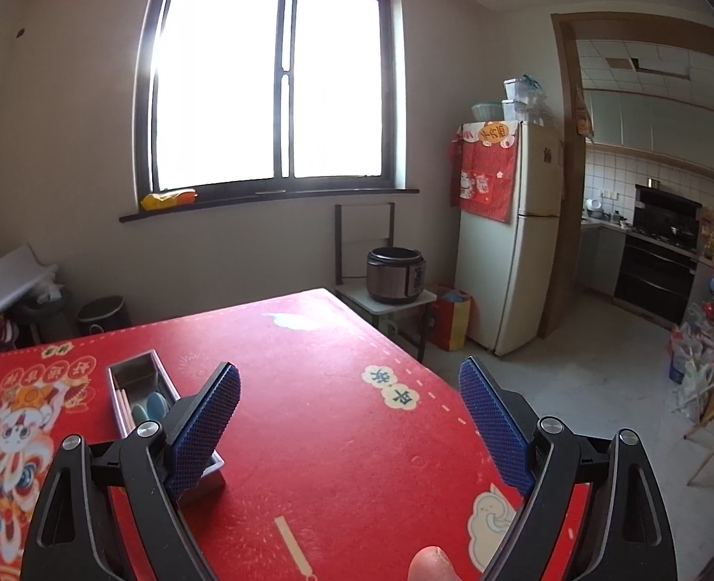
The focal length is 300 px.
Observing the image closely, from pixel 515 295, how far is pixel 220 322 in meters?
1.52

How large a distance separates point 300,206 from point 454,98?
1263 millimetres

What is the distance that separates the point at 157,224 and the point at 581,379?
2410mm

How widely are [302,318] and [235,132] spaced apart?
1.13 meters

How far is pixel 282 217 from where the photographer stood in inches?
54.55

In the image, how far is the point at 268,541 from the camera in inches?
8.07

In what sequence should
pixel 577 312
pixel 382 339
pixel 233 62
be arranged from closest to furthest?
pixel 382 339 < pixel 233 62 < pixel 577 312

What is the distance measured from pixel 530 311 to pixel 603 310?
1.44m

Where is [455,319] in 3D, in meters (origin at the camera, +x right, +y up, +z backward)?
(0.585, -0.171, -1.756)

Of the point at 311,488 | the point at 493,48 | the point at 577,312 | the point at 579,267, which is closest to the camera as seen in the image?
the point at 311,488

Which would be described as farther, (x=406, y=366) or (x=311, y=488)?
(x=406, y=366)

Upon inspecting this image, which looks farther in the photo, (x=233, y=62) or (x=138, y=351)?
(x=233, y=62)

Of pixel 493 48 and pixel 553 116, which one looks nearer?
pixel 553 116

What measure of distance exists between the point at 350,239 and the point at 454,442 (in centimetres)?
137.1

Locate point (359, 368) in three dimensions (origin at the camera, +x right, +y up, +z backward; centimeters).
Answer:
(0.5, -12.3, -47.7)

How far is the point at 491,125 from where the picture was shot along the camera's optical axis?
139.8 centimetres

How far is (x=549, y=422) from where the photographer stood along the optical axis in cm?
6.9

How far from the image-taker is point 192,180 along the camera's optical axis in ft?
4.01

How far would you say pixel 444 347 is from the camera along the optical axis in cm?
183.8

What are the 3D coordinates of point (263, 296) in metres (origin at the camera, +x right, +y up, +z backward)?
(-0.458, -0.032, -1.458)

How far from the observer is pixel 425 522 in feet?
0.75

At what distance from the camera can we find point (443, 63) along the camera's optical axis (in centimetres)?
151.3

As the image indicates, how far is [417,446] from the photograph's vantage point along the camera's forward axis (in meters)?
0.33
